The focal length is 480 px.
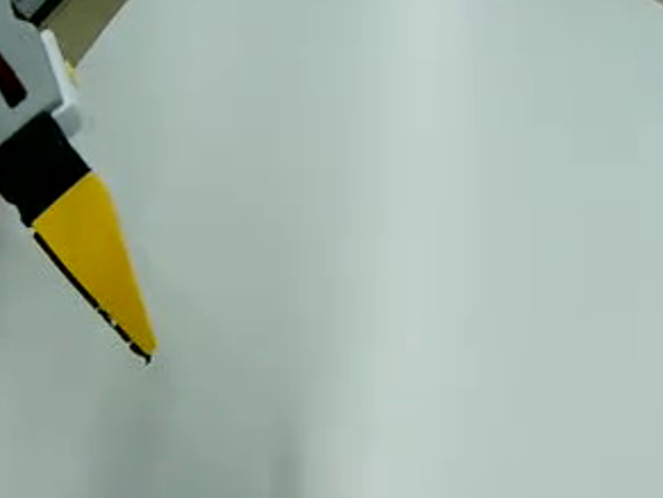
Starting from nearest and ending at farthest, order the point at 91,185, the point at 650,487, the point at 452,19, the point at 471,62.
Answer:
the point at 91,185 < the point at 650,487 < the point at 471,62 < the point at 452,19

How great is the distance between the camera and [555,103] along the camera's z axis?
309 mm

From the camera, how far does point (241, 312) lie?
215 mm

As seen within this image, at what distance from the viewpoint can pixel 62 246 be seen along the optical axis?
4.09 inches

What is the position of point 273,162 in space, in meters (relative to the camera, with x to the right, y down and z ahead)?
(-0.031, -0.048, 0.258)

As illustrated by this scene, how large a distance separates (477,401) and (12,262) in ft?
0.82

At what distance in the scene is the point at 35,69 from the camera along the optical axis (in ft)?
0.34

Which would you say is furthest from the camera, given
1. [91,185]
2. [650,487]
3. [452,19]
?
[452,19]

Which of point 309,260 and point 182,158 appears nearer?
point 309,260

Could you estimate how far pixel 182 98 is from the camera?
0.918 feet

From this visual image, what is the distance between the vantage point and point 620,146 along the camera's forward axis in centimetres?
29.8

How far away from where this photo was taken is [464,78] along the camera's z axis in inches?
12.14

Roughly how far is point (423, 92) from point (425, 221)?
102 millimetres

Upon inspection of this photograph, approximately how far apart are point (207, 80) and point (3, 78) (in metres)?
0.20

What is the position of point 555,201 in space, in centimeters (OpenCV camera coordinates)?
(13.3, -3.3, 26.4)

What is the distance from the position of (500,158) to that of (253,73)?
16.2cm

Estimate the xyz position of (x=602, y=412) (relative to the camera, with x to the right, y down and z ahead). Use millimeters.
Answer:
(140, 76, 205)

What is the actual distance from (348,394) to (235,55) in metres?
0.23

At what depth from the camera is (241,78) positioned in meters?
0.29

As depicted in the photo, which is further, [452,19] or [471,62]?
[452,19]

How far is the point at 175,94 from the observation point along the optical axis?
0.924 ft

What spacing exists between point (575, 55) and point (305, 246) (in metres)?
0.30
